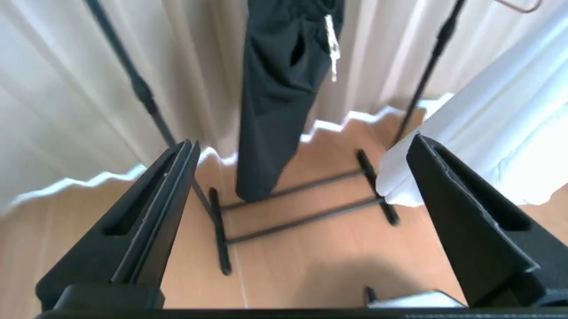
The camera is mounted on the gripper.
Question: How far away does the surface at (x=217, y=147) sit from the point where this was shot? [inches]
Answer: 55.0 in

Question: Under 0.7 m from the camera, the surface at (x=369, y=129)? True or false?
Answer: false

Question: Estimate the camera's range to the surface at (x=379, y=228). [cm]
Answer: 129.7 cm

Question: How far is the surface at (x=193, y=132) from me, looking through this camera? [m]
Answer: 1.340 m

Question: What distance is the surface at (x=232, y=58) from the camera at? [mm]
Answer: 1059 mm

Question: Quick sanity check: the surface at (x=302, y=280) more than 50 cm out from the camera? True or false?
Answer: true

